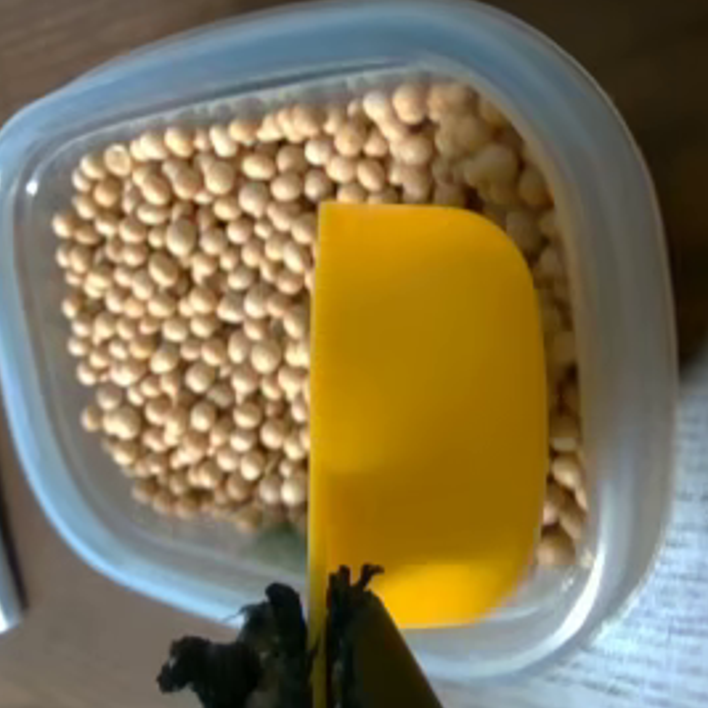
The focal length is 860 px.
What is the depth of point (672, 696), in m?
0.207
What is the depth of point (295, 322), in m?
0.182
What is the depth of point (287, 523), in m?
0.201
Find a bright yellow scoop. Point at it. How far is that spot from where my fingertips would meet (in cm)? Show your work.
Where the fingertips would meet: at (289, 674), depth: about 9.5 cm
Bright yellow scoop: at (425, 322), depth: about 11.9 cm
Forward = object depth - fingertip depth = 11.9 - 9.5 = 2.4 cm
Right of the fingertips: about 1.9 cm
Down from the fingertips: about -4.0 cm
Total distance = sqrt(forward^2 + right^2 + down^2) = sqrt(2.4^2 + 1.9^2 + (-4.0)^2) = 5.0 cm
